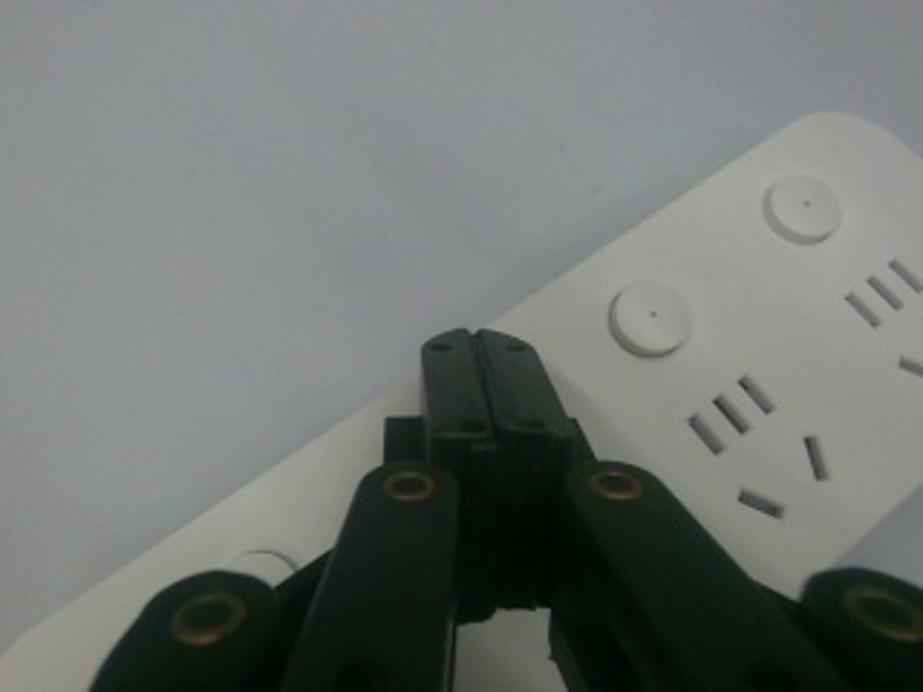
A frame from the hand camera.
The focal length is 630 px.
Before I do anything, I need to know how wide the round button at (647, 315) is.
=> 14 mm.
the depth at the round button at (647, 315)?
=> 115 mm.
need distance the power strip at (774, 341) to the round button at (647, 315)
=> 24 mm.
